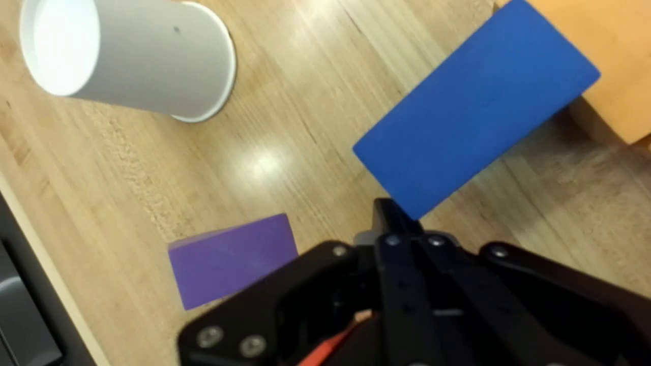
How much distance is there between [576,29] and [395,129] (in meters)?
0.09

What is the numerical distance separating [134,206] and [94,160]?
5.5 cm

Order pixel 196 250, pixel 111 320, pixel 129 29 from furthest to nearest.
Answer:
pixel 111 320, pixel 196 250, pixel 129 29

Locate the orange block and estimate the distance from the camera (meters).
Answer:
(610, 45), 0.145 meters

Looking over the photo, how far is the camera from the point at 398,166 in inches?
4.82

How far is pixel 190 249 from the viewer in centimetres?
22.2

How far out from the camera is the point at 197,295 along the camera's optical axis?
0.22 metres

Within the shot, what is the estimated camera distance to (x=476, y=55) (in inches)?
4.18

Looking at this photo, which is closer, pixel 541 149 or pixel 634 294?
pixel 634 294

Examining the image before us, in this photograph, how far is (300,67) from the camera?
231mm

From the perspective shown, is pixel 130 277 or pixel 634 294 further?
pixel 130 277

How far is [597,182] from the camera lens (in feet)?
0.59

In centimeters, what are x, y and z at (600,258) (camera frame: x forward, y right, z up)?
(18.2, 13.4, -3.7)

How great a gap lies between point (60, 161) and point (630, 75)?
396 mm

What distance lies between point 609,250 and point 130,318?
344 millimetres

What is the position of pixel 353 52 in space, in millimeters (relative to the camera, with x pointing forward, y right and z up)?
(218, 16, 76)

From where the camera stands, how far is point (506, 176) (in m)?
0.19

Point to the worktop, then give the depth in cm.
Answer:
(305, 76), 23.1 cm

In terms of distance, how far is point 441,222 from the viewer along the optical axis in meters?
0.21
